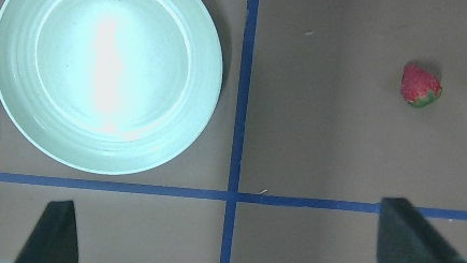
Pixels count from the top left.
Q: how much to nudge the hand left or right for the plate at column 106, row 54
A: 9.1 cm left
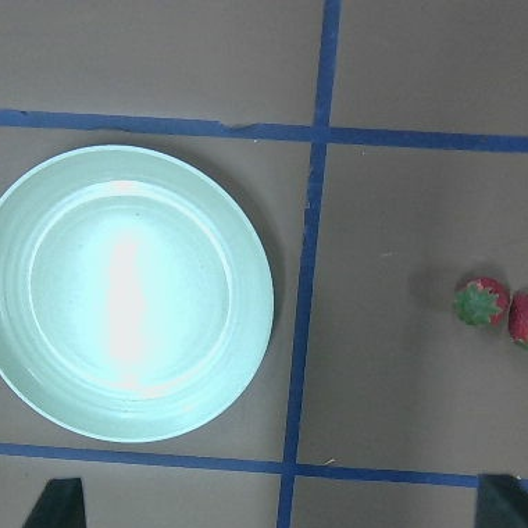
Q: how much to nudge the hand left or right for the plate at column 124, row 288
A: 9.0 cm left
